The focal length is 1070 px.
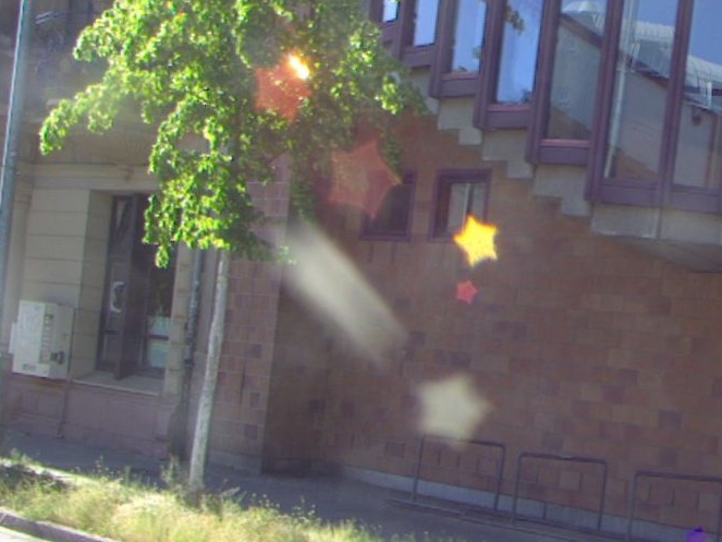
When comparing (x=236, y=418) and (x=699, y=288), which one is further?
(x=236, y=418)

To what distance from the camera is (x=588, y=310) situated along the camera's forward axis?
1220 centimetres

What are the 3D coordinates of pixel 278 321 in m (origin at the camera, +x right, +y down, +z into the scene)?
(-1.01, 0.63, 14.22)

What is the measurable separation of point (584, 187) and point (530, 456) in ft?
12.3

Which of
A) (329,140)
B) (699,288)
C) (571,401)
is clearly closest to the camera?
(329,140)

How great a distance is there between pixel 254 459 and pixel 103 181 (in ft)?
15.8

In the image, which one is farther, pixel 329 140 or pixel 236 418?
pixel 236 418

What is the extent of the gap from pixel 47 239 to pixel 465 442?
7.54 metres

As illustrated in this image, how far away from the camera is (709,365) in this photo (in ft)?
36.2

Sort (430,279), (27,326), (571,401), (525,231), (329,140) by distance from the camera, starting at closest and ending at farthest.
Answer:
1. (329,140)
2. (571,401)
3. (525,231)
4. (430,279)
5. (27,326)

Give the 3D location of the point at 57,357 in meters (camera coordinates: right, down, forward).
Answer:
(-4.22, 1.24, 16.43)

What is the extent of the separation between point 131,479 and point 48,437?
13.7ft

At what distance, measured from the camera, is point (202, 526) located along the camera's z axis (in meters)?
9.11

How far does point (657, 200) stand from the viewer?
376 inches

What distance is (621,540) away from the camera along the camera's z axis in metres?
10.9

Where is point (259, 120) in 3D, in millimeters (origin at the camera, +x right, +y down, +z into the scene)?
(-792, -1176, 9545)

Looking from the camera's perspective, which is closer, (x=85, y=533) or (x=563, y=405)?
(x=85, y=533)

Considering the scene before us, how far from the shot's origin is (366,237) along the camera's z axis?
14785 mm

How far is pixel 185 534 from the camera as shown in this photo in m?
8.98

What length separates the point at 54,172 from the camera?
57.0 feet

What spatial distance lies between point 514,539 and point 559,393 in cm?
219

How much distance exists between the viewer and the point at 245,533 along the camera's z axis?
29.3 feet

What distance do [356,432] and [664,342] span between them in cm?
465
